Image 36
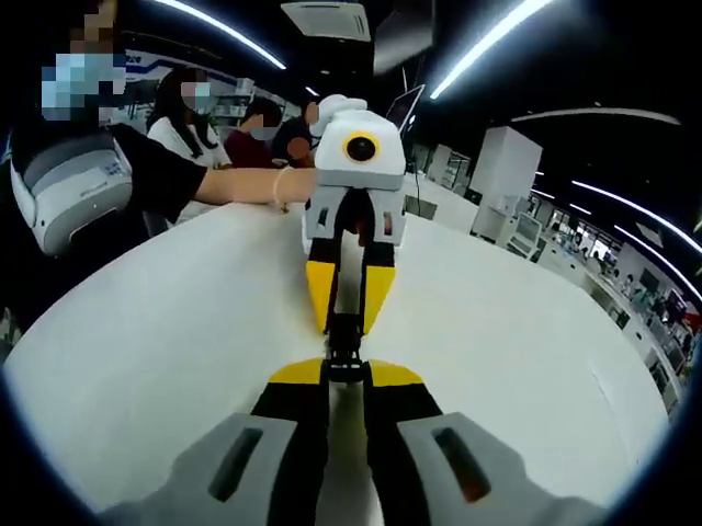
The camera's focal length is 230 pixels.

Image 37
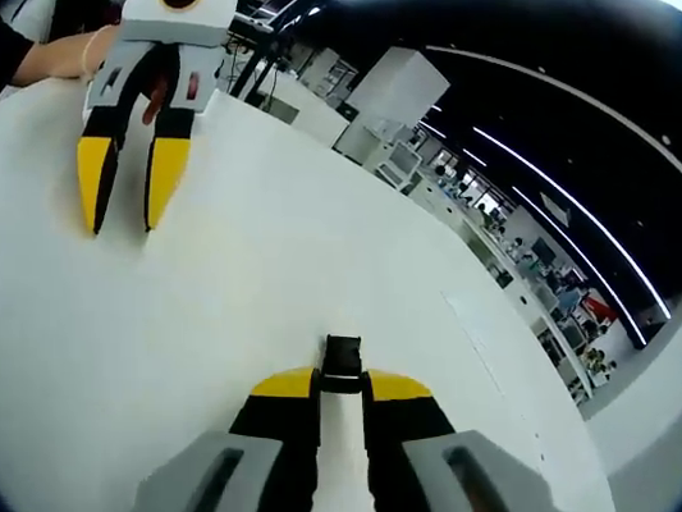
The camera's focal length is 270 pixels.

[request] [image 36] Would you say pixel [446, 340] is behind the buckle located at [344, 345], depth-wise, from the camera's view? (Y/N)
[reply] Y
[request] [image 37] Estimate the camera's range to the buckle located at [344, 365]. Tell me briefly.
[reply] The distance from the camera to the buckle located at [344, 365] is 13.5 centimeters.
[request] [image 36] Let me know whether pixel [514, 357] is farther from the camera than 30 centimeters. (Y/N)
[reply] N
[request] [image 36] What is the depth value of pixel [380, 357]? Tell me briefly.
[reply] From the lens, pixel [380, 357] is about 14.9 centimeters away.
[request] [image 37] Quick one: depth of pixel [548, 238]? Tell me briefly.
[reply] In camera coordinates, pixel [548, 238] has a depth of 407.1 centimeters.
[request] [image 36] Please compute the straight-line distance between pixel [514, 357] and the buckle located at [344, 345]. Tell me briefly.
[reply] Pixel [514, 357] and the buckle located at [344, 345] sit about 17.2 centimeters from each other.
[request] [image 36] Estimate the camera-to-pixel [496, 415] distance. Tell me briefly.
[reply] From the lens, pixel [496, 415] is about 11.1 centimeters away.
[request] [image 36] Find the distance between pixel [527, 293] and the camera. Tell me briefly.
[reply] Pixel [527, 293] has a depth from the camera of 32.6 centimeters.
